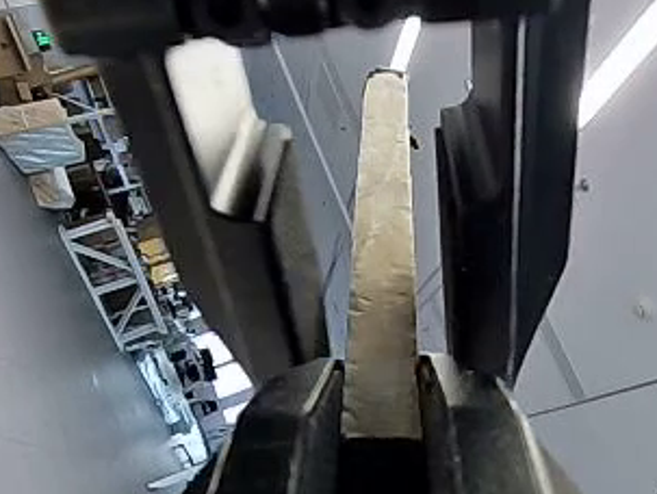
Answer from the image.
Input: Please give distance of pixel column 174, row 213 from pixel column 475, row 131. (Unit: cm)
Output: 5 cm
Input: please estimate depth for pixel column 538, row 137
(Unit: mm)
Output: 89 mm
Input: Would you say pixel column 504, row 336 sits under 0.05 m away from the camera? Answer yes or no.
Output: no
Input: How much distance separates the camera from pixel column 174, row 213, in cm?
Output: 10 cm
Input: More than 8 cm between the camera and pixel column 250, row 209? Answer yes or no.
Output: yes
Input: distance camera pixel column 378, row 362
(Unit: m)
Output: 0.09 m
